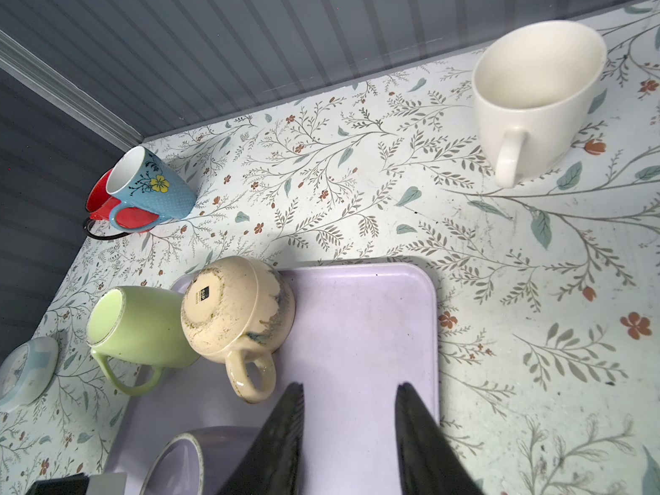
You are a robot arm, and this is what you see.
Operator: Moving sideways at a steady speed, the mug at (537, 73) would exit the picture quickest by heading which way, right or left?
Robot: Right
Operator: If this image were displayed mirrored, would the mug show up on the right or left half?
Robot: Left
